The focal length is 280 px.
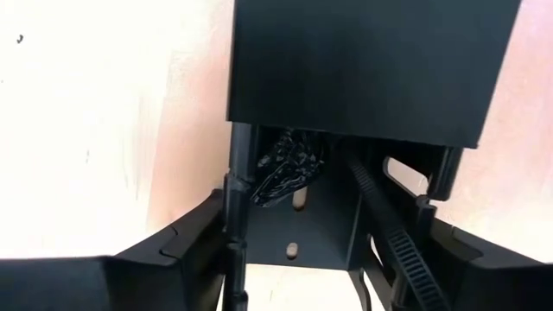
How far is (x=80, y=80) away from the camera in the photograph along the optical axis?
0.10m

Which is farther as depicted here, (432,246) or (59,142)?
(59,142)

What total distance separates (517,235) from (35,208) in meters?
0.20

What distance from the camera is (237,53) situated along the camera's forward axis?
0.197ft

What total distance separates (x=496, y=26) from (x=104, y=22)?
111 millimetres

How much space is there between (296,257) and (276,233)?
1.4 cm

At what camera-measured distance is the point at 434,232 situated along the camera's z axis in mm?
72

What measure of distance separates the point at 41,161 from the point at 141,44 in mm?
57

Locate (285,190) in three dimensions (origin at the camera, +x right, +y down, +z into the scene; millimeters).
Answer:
(2, 11, 100)

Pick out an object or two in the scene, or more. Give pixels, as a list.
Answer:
- toothed black zip-tie [393,233]

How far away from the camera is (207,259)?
0.246 feet

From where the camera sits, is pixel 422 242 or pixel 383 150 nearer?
pixel 422 242

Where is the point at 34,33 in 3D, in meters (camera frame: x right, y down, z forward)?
(-0.080, -0.041, 0.091)

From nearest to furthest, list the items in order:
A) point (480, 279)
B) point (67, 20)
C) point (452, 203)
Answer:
1. point (480, 279)
2. point (67, 20)
3. point (452, 203)

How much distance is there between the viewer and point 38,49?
0.09m

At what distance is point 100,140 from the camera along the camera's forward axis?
0.329ft

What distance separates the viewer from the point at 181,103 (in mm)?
99

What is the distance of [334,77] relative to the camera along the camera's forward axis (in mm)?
62
